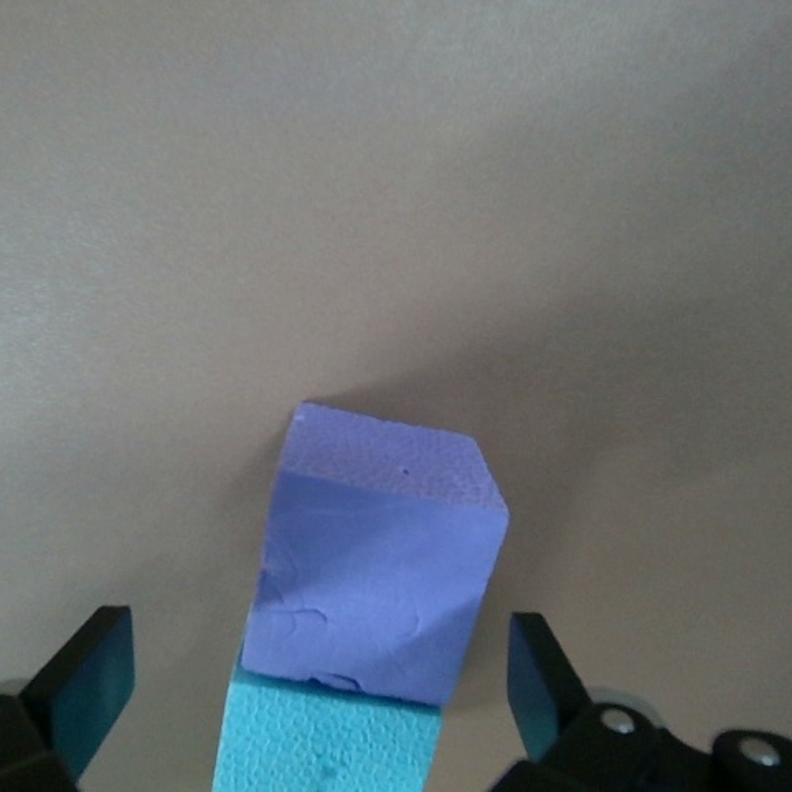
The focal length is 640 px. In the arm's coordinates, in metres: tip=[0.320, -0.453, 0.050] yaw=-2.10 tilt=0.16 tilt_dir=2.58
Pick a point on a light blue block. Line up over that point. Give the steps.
Light blue block: pixel (292, 735)
Spot straight below the gripper: (321, 644)
Offset right in the picture ≈ -0.009 m
Offset up in the picture ≈ -0.027 m
Picture right, in the arm's axes = (cos(yaw), sin(yaw)) = (cos(-2.10), sin(-2.10)) = (-0.505, -0.863)
Picture up, in the arm's axes = (-sin(yaw), cos(yaw)) = (0.863, -0.505)
Move = offset right · picture right + offset up · picture up = -0.009 · (-0.505, -0.863) + (-0.027) · (0.863, -0.505) = (-0.019, 0.021) m
Goal = tip + move = (0.320, -0.453) + (-0.019, 0.021) = (0.301, -0.432) m
Distance to move = √((-0.019)² + 0.021²) = 0.028 m
Lined up to begin with (within 0.02 m)? 0.028 ≥ 0.02, so no
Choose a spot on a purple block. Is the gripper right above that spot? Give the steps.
Purple block: pixel (386, 515)
Spot straight below the gripper: (321, 644)
Offset right in the picture ≈ 0.017 m
Offset up in the picture ≈ 0.037 m
Picture right, in the arm's axes = (cos(yaw), sin(yaw)) = (cos(-2.10), sin(-2.10)) = (-0.505, -0.863)
Picture up, in the arm's axes = (-sin(yaw), cos(yaw)) = (0.863, -0.505)
Move = offset right · picture right + offset up · picture up = 0.017 · (-0.505, -0.863) + 0.037 · (0.863, -0.505) = (0.023, -0.033) m
Goal = tip + move = (0.320, -0.453) + (0.023, -0.033) = (0.343, -0.486) m
Distance to move = √(0.023² + (-0.033)²) = 0.040 m
Lined up (within 0.02 m)? 0.040 ≥ 0.02, so no
